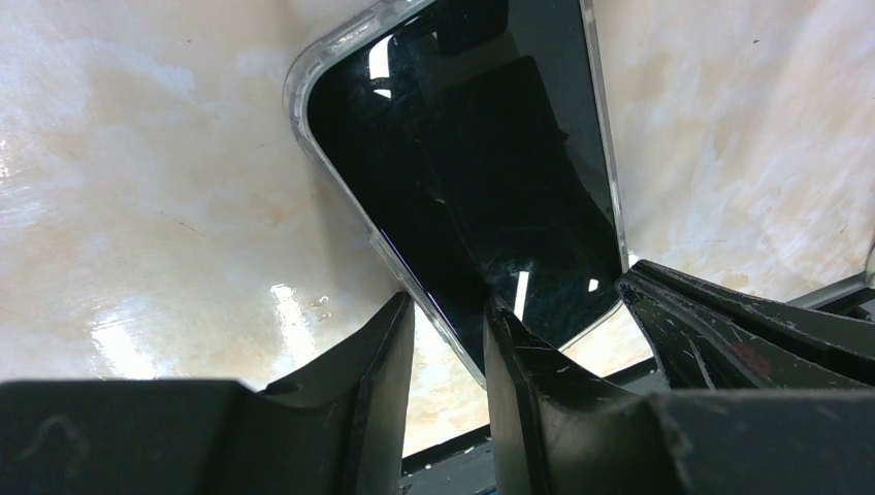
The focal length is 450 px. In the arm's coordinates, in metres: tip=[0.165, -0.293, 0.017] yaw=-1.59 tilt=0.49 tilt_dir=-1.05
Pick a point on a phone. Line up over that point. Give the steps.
Phone: pixel (445, 95)
Spot straight below the gripper: (444, 305)
Error right in the image ≈ -0.001 m
Error up in the image ≈ 0.070 m
Image right, in the arm's axes = (cos(yaw), sin(yaw)) = (cos(-1.59), sin(-1.59)) = (-0.019, -1.000)
Image up, in the arm's axes = (-sin(yaw), cos(yaw)) = (1.000, -0.019)
Move = error right × image right + error up × image up = -0.001 × (-0.019, -1.000) + 0.070 × (1.000, -0.019) = (0.070, 0.000) m
New position = tip + move = (0.165, -0.293) + (0.070, 0.000) = (0.235, -0.293) m
Distance to move = √(0.070² + 0.000²) = 0.070 m
Lined up already (within 0.02 m)? 0.070 ≥ 0.02, so no
